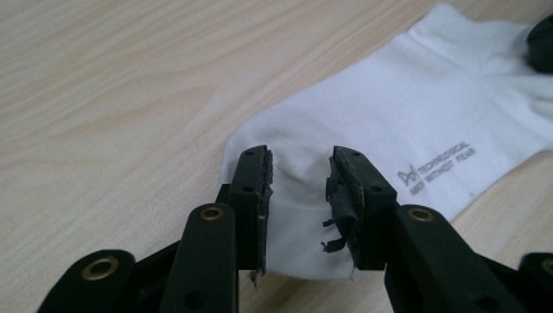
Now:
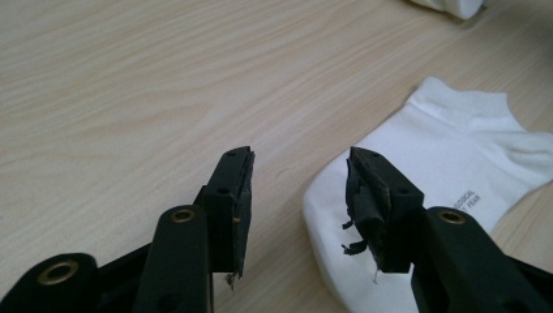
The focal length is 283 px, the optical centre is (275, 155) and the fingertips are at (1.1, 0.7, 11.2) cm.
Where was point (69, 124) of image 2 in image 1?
[50, 123]
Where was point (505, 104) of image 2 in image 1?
out of view
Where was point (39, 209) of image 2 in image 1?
[20, 230]
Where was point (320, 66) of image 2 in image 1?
[347, 26]
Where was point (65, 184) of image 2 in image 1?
[49, 198]
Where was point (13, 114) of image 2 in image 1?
out of view
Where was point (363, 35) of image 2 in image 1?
out of view
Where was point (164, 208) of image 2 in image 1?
[166, 220]
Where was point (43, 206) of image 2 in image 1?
[24, 227]
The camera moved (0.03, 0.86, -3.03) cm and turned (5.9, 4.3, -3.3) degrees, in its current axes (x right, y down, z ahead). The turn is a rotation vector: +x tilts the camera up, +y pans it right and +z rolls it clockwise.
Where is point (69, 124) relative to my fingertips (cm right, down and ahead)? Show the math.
Same point in image 1: (50, 123)
Lens distortion: small
Without the rotation = (50, 123) rotated by (-5.9, -4.3, 3.3) degrees = (17, 137)
Parallax in x = 17 - 69 = -52 px
Pixels from centre = 17 - 275 = -258 px
Depth = (focal length * move right - pixels from centre * move ahead) / parallax = (283 * 0.03 - (-258) * (-3.03)) / (-52) = (8.49 - 781.74) / (-52) = -773.25 / (-52) = 14.9 cm
Right of the camera = (x - centre x) * depth / focal length = (69 - 275) * 14.9 / 283 = -10.8 cm
Down from the camera = (y - centre y) * depth / focal length = (124 - 155) * 14.9 / 283 = -1.6 cm
From the fingertips = (right, down, depth) - fingertips = (-10.8, -1.6, 14.9) - (1.1, 0.7, 11.2) = (-11.9, -2.3, 3.7) cm
Between the fingers? no
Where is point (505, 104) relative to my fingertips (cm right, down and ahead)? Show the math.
Same point in image 1: out of view, so can't triangulate
Depth ≈ 19.2 cm
Right of the camera ≈ 15.8 cm
Down from the camera ≈ -3.5 cm
From the fingertips = (right, down, depth) - fingertips = (15.8, -3.5, 19.2) - (1.1, 0.7, 11.2) = (14.7, -4.2, 8.0) cm
Between the fingers? no
